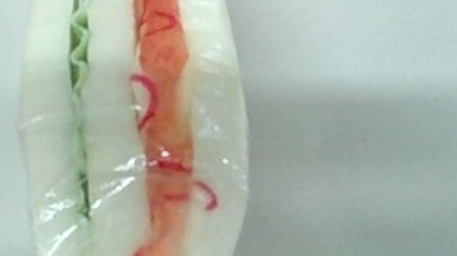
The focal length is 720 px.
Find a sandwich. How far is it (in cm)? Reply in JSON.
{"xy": [131, 185], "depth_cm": 14.7}
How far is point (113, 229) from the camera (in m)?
0.142
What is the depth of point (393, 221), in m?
0.305
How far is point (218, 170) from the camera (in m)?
0.150
